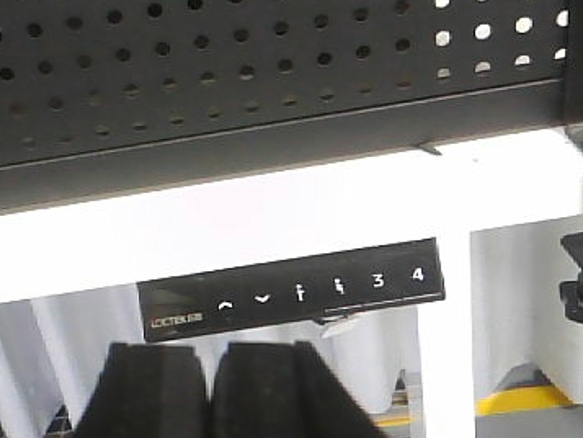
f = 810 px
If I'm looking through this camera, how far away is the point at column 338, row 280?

346 mm

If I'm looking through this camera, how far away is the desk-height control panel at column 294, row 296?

346 mm

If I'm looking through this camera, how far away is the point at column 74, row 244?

342 mm

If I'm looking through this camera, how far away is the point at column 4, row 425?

1322 mm

